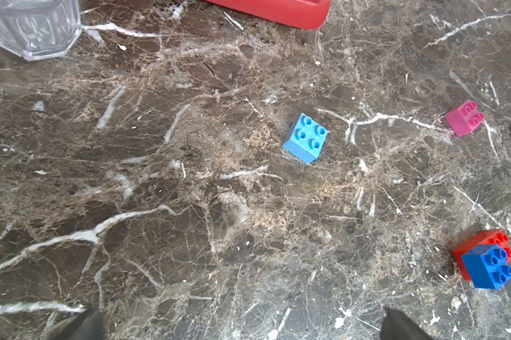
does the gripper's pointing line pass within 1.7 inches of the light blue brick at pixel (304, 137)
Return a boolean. false
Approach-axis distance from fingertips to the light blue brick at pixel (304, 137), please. The light blue brick at pixel (304, 137): 7.2 inches.
